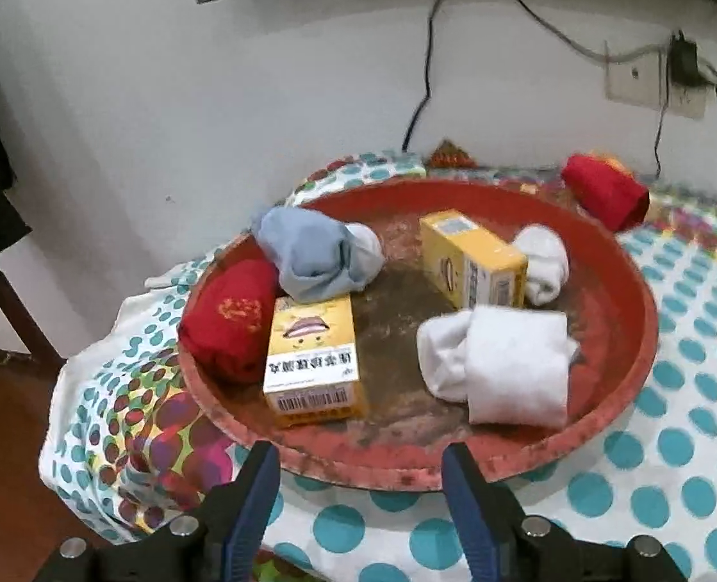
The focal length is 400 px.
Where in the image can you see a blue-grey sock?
(315,251)

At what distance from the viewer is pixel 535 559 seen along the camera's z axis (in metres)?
0.059

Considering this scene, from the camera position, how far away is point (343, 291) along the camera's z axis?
25.0 cm

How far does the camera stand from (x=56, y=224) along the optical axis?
79.1 cm

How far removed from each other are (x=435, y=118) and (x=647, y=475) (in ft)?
1.629

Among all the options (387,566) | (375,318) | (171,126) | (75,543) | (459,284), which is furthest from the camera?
(171,126)

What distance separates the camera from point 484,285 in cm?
22.7

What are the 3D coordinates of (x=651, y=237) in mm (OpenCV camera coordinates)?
(301, -66, 324)

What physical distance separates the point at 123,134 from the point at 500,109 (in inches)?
25.65

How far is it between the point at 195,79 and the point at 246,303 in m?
0.504

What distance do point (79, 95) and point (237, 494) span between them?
2.804 feet

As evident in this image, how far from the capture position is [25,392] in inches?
49.48

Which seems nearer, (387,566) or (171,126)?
(387,566)

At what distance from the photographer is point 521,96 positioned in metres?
0.457

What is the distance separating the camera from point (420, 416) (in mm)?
203

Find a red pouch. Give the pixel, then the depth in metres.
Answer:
(232, 327), 0.219 metres

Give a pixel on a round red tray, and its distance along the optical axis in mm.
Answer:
(631, 312), 215 mm

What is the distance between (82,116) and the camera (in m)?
0.601

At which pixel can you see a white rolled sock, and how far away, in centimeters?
(501, 365), 17.0 centimeters

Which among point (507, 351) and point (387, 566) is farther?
point (507, 351)

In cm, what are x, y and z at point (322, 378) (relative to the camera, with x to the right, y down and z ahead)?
(-1.8, 4.4, 19.6)

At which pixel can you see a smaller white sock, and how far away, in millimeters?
(546, 260), 262 millimeters
